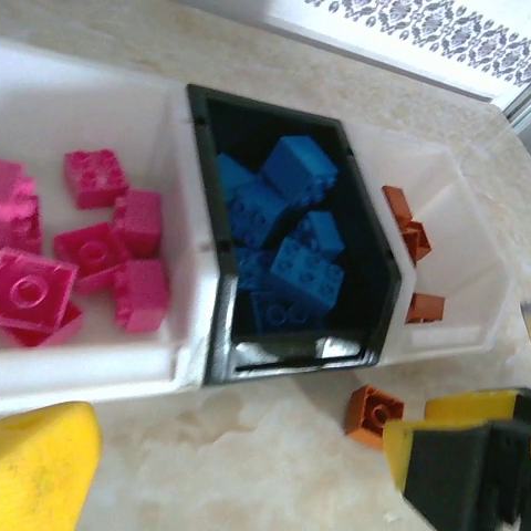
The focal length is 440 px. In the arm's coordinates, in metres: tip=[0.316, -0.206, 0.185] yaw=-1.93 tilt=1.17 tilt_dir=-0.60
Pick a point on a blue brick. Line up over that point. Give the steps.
Blue brick: pixel (315, 231)
Going straight down, the gripper lands at: (144, 520)
Offset right in the image ≈ 0.063 m
Offset up in the image ≈ 0.173 m
Image right, in the arm's axes = (cos(yaw), sin(yaw)) = (cos(-1.93), sin(-1.93)) = (-0.352, -0.936)
Image up, in the arm's axes = (-sin(yaw), cos(yaw)) = (0.936, -0.352)
Move = offset right · image right + offset up · image up = 0.063 · (-0.352, -0.936) + 0.173 · (0.936, -0.352) = (0.140, -0.120) m
New position = tip + move = (0.316, -0.206) + (0.140, -0.120) = (0.456, -0.326) m
Distance to move = √(0.140² + (-0.120)²) = 0.184 m
Lined up already (within 0.02 m)? 0.184 ≥ 0.02, so no
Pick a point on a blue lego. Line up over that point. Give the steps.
Blue lego: pixel (299, 168)
Going straight down, the gripper lands at: (144, 520)
Offset right in the image ≈ 0.041 m
Offset up in the image ≈ 0.209 m
Image right, in the arm's axes = (cos(yaw), sin(yaw)) = (cos(-1.93), sin(-1.93)) = (-0.352, -0.936)
Image up, in the arm's axes = (-sin(yaw), cos(yaw)) = (0.936, -0.352)
Move = offset right · image right + offset up · image up = 0.041 · (-0.352, -0.936) + 0.209 · (0.936, -0.352) = (0.181, -0.112) m
New position = tip + move = (0.316, -0.206) + (0.181, -0.112) = (0.497, -0.318) m
Distance to move = √(0.181² + (-0.112)²) = 0.213 m
Lined up already (within 0.02 m)? 0.213 ≥ 0.02, so no
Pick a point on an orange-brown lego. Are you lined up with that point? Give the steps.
Orange-brown lego: pixel (372, 408)
Going straight down, the gripper lands at: (144, 520)
Offset right in the image ≈ 0.123 m
Offset up in the image ≈ 0.070 m
Image right, in the arm's axes = (cos(yaw), sin(yaw)) = (cos(-1.93), sin(-1.93)) = (-0.352, -0.936)
Image up, in the arm's axes = (-sin(yaw), cos(yaw)) = (0.936, -0.352)
Move = offset right · image right + offset up · image up = 0.123 · (-0.352, -0.936) + 0.070 · (0.936, -0.352) = (0.022, -0.140) m
New position = tip + move = (0.316, -0.206) + (0.022, -0.140) = (0.338, -0.346) m
Distance to move = √(0.022² + (-0.140)²) = 0.142 m
Lined up (within 0.02 m)? 0.142 ≥ 0.02, so no
